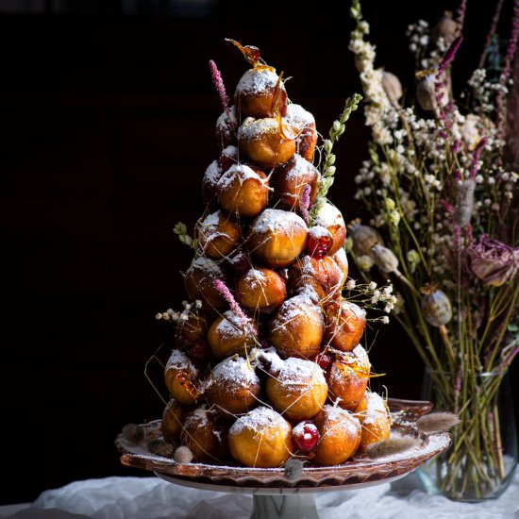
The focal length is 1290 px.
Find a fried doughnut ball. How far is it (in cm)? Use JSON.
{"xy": [296, 327], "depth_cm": 96.0}
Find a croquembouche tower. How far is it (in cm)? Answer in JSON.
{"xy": [267, 302], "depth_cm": 97.0}
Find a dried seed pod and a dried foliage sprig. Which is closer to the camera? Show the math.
Dried seed pod: at (429, 91), depth ≈ 114.9 cm
Dried foliage sprig: at (329, 155), depth ≈ 101.3 cm
Depths: 101.3 < 114.9
Closer: dried foliage sprig
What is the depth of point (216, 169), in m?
1.009
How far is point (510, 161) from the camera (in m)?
1.168
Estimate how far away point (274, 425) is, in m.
0.937
